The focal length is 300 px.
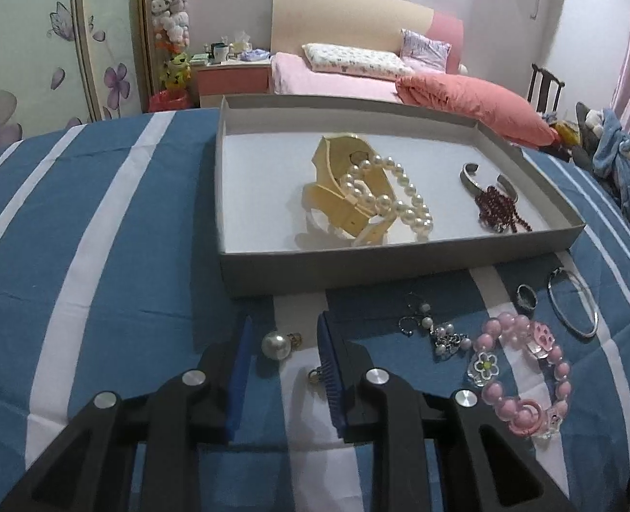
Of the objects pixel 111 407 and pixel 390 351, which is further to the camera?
pixel 390 351

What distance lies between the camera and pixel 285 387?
12.1 cm

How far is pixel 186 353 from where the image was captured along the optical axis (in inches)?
4.84

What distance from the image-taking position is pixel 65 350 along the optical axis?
0.349ft

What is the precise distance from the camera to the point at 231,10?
1.397 meters

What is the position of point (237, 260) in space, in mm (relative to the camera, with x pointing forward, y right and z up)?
(122, -32, -2)

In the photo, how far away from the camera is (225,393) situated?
69 mm

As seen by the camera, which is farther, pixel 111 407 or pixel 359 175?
pixel 359 175

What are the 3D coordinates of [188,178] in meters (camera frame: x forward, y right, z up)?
(0.208, -0.096, 0.059)

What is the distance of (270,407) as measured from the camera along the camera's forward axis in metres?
0.113

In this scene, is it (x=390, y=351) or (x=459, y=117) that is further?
(x=459, y=117)

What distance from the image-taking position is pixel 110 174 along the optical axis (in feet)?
0.666

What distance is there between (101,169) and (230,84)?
165.6 centimetres

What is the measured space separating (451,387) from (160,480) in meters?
0.135

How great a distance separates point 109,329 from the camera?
0.121 meters

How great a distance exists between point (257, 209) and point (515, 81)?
123.37 inches

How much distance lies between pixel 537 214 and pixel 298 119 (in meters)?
0.271

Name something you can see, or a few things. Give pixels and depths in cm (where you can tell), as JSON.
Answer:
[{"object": "pearl earring", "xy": [275, 345], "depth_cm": 12.5}, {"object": "ring", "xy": [527, 297]}, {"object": "silver cuff", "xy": [487, 178], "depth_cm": 27.7}, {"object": "pink bead bracelet", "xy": [523, 369]}, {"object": "grey shallow box", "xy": [383, 268], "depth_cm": 15.1}, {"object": "silver bangle", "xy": [574, 309]}]
